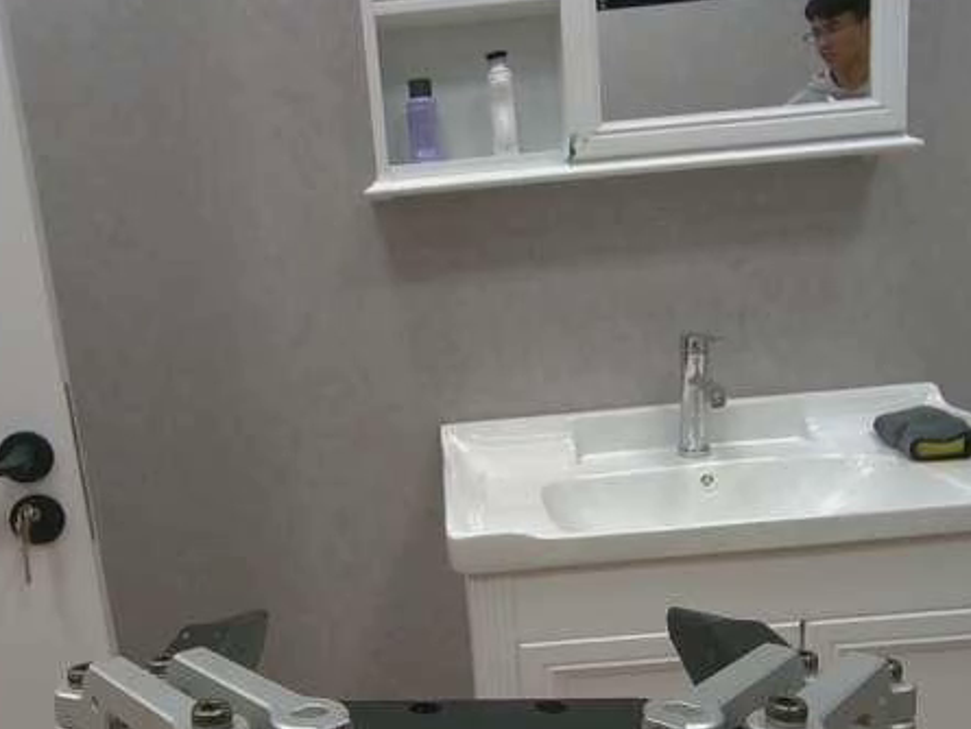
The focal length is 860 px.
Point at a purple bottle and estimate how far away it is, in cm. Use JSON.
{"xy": [424, 116], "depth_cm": 124.8}
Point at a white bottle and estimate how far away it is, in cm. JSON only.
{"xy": [500, 77], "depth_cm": 124.4}
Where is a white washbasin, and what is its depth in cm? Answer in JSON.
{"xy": [568, 487], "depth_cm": 129.9}
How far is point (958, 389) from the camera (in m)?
1.411
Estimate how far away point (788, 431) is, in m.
1.388
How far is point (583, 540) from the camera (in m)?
0.959
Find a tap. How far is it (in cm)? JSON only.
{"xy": [705, 396], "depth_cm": 132.2}
